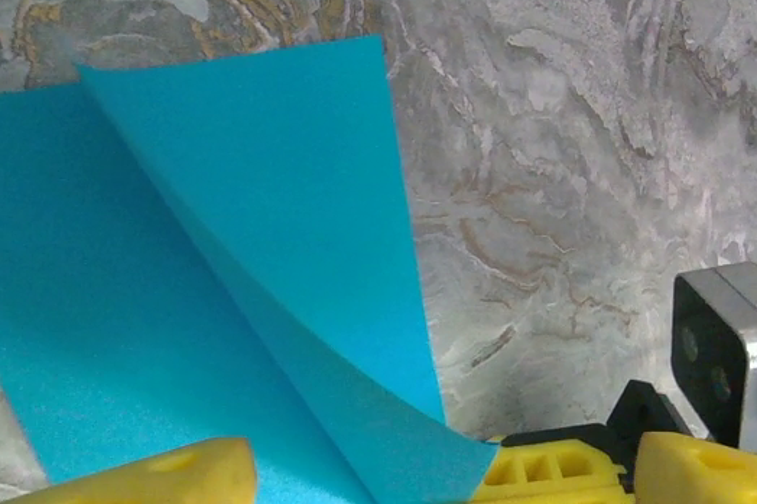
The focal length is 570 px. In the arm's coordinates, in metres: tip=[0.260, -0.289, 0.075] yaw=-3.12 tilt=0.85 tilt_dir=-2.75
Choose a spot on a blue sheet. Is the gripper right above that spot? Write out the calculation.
Blue sheet: at (204, 282)
Spot straight below the gripper: (257, 372)
Gap right in the picture ≈ -0.010 m
Gap up in the picture ≈ 0.024 m
Picture right, in the arm's axes = (cos(yaw), sin(yaw)) = (cos(-3.12), sin(-3.12)) = (-1.000, -0.022)
Picture up, in the arm's axes = (-sin(yaw), cos(yaw)) = (0.022, -1.000)
Move = gap right × picture right + gap up × picture up = -0.010 × (-1.000, -0.022) + 0.024 × (0.022, -1.000) = (0.011, -0.024) m
Goal = tip + move = (0.260, -0.289) + (0.011, -0.024) = (0.271, -0.313) m
Distance to move = √(0.011² + (-0.024)²) = 0.026 m
Lined up (within 0.02 m)? 0.026 ≥ 0.02, so no
